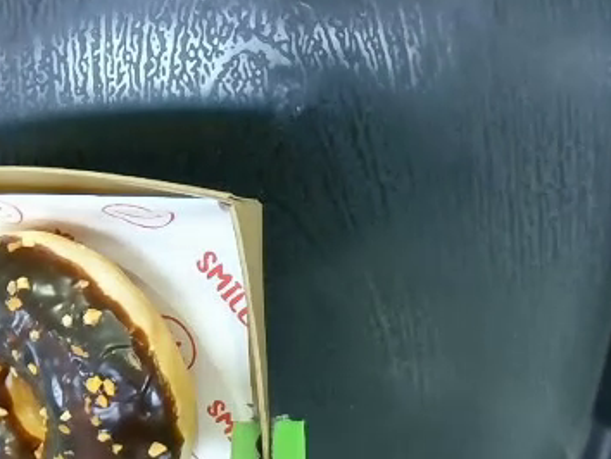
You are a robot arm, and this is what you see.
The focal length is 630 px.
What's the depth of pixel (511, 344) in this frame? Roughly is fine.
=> From the viewpoint of this photo, pixel (511, 344) is 23cm away.
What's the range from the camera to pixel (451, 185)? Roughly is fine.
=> From the look of it, pixel (451, 185) is 21cm from the camera.
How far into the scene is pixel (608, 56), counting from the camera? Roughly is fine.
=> Along the camera's viewing axis, pixel (608, 56) is 19cm out.
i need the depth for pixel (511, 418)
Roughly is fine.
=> The depth of pixel (511, 418) is 24cm.
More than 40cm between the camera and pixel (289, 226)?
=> No
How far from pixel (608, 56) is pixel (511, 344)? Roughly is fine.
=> The distance from pixel (511, 344) to pixel (608, 56) is 11cm.
